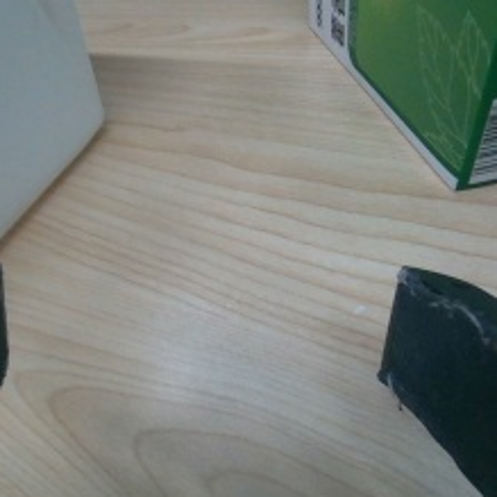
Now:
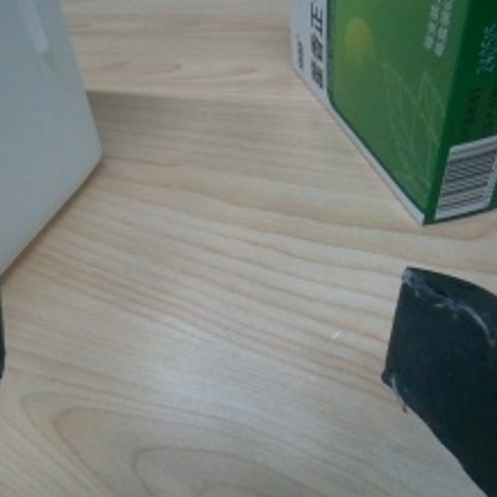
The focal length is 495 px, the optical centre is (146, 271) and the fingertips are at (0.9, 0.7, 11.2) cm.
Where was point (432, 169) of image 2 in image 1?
[470, 125]
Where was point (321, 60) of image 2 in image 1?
[342, 13]
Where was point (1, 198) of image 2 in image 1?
out of view
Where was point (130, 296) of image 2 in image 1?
[133, 267]
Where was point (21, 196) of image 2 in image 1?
[17, 160]
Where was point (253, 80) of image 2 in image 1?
[266, 41]
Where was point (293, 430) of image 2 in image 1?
[312, 412]
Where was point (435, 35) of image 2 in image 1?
out of view
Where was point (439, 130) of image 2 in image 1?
[481, 80]
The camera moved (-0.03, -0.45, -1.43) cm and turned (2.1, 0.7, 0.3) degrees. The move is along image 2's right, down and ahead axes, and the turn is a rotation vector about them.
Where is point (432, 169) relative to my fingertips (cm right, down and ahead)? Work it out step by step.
Same point in image 1: (470, 125)
Lens distortion: small
Without the rotation = (470, 125) rotated by (-2.1, -0.7, -0.3) degrees = (458, 144)
Shift in x = 458 - 432 = 26 px
Pixels from centre = 458 - 146 = 312 px
Depth = (focal length · move right - pixels from centre · move ahead) / shift = (495 · (-0.03) - 312 · (-1.43)) / 26 = (-14.85 - (-446.16)) / 26 = 431.31 / 26 = 16.6 cm
Right of the camera = (x - centre x) · depth / focal length = (432 - 146) · 16.6 / 495 = 9.6 cm
Down from the camera = (y - centre y) · depth / focal length = (169 - 271) · 16.6 / 495 = -3.4 cm
Offset = (right, down, depth) - fingertips = (9.6, -3.4, 16.6) - (0.9, 0.7, 11.2) = (8.7, -4.1, 5.4) cm
Between the fingers? no
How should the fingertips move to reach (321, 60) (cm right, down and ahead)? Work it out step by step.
Same point in image 1: (342, 13)
Lens distortion: small
Without the rotation = (342, 13) rotated by (-2.1, -0.7, -0.3) degrees = (330, 36)
Shift in y = 36 - 60 = -24 px
Pixels from centre = 36 - 271 = -235 px
Depth = (focal length · move down - pixels from centre · move ahead) / shift = (495 · (-0.45) - (-235) · (-1.43)) / (-24) = (-222.75 - 336.05) / (-24) = -558.8 / (-24) = 23.3 cm
Right of the camera = (x - centre x) · depth / focal length = (321 - 146) · 23.3 / 495 = 8.2 cm
Down from the camera = (y - centre y) · depth / focal length = (60 - 271) · 23.3 / 495 = -9.9 cm
Offset = (right, down, depth) - fingertips = (8.2, -9.9, 23.3) - (0.9, 0.7, 11.2) = (7.3, -10.6, 12.1) cm
Between the fingers? no
